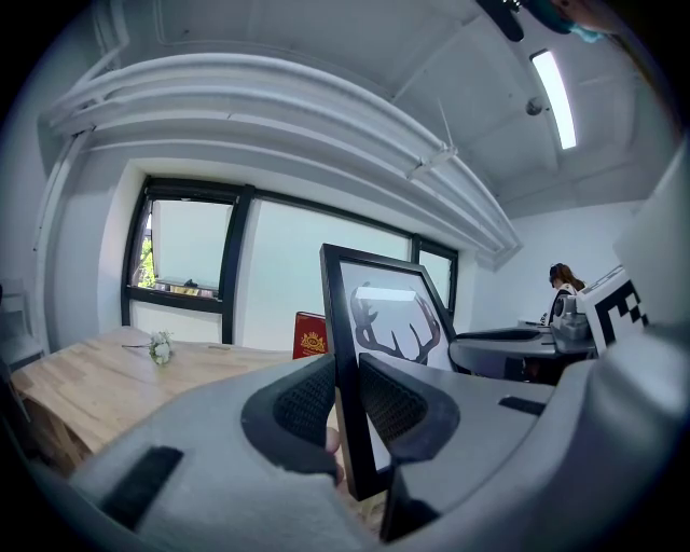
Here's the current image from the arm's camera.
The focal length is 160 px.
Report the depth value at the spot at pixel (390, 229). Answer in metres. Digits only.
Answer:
1.57
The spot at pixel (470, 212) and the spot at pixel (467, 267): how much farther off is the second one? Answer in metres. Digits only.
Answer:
0.54
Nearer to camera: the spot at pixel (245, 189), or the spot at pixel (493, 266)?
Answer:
spot at pixel (245, 189)
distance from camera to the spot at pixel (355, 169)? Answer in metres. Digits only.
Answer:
1.07
